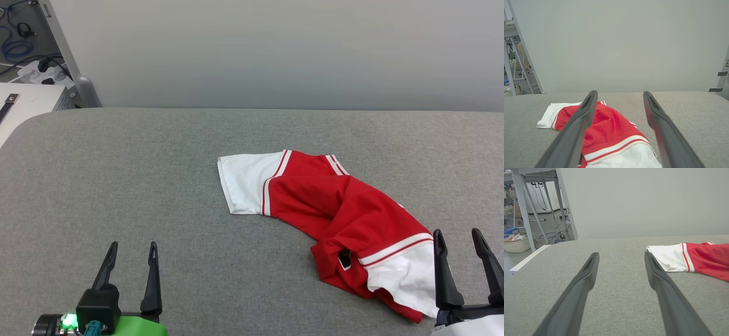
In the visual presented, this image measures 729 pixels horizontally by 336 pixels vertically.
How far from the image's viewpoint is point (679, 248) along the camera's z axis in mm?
341

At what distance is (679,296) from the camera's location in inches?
2.46

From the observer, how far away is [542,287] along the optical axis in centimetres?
28.0

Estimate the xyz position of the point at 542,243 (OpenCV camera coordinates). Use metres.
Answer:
(-0.891, -0.106, 1.357)

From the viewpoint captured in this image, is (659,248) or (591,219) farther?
(591,219)

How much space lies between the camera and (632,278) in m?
0.277

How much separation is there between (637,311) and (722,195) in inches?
28.02

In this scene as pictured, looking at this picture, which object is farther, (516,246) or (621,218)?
(516,246)

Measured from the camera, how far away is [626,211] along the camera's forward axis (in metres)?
0.654

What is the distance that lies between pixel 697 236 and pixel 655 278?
1.615 feet

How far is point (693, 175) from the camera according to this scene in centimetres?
51.3

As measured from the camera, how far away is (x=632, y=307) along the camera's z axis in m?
0.219

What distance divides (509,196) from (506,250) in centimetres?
133.3

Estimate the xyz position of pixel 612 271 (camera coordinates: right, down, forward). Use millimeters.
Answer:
(-11, 52, 301)

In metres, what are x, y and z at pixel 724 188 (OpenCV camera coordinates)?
(0.530, -0.314, 0.517)

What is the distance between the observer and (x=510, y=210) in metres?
2.000

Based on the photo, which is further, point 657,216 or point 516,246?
point 516,246

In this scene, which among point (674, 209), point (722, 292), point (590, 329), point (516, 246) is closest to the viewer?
point (590, 329)

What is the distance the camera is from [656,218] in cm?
65.1

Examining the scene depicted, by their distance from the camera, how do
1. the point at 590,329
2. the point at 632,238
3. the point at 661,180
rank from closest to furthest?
the point at 590,329 < the point at 632,238 < the point at 661,180

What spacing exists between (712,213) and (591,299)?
73.7cm

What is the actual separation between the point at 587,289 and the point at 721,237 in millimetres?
585

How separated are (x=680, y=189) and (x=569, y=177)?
1.926 ft
